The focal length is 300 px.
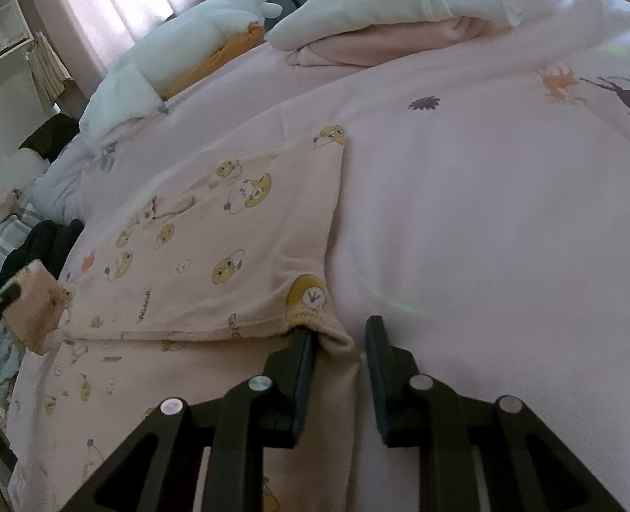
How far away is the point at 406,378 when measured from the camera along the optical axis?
0.079 m

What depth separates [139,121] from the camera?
0.491 meters

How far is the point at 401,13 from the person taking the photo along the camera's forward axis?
0.620 feet

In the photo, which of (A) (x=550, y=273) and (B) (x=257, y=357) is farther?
(B) (x=257, y=357)

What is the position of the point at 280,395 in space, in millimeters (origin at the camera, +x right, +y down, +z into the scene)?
(-10, 40, 77)

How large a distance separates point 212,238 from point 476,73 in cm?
24.2

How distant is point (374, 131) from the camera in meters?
0.182

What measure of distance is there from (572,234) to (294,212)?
0.137 metres

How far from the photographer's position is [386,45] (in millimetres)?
226

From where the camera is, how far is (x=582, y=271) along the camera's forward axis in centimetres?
7.0

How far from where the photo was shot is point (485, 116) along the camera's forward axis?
0.144 meters

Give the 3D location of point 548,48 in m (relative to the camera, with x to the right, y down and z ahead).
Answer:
(0.209, -0.194, 0.153)

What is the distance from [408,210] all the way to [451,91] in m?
0.129

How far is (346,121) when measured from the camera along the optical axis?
20.7 cm

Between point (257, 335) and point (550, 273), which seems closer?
point (550, 273)

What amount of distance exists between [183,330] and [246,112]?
0.289m

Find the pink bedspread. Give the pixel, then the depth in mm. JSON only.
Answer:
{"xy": [509, 227], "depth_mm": 95}

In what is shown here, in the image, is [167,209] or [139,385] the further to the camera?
[167,209]
